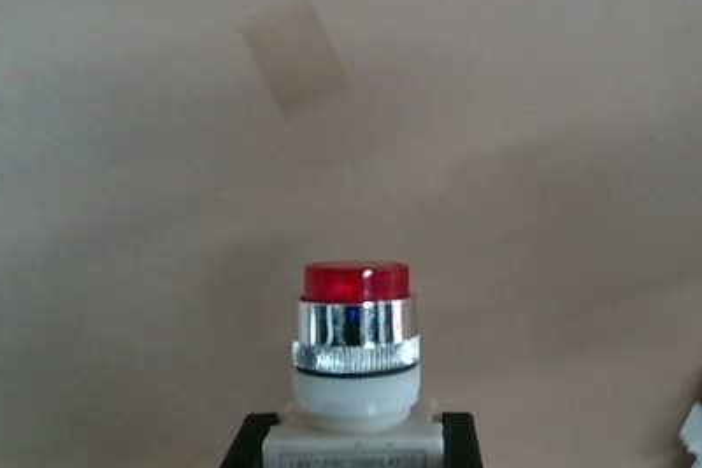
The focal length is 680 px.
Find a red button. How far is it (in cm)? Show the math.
Position in the image: (339, 283)
Endpoints: (306, 282), (408, 282)
Span in pixels = 408 - 306 = 102 px
Actual span ≈ 2.3 cm
Distance from the camera = focal length * actual span / span in pixels = 680 * 2.3 / 102 = 15.3 cm
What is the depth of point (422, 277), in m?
0.231
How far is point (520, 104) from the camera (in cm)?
21.5
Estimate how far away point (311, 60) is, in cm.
21.0
